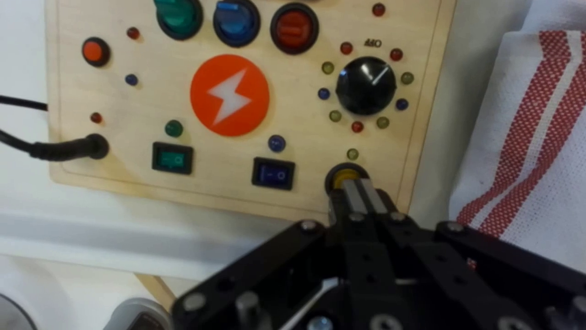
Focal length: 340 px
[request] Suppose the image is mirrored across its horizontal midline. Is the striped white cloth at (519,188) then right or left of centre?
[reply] right
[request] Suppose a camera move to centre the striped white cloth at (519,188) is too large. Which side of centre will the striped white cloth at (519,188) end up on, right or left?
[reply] left
